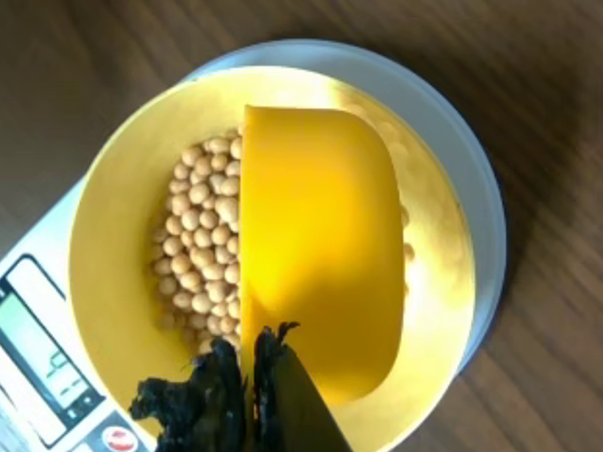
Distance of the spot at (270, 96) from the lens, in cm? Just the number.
19.3
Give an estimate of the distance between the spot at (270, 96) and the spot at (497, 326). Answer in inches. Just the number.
5.3
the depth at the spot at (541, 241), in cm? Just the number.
25.6
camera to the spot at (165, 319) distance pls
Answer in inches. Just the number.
8.7
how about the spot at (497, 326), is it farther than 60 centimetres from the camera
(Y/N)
N
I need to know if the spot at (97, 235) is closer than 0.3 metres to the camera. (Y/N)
Y
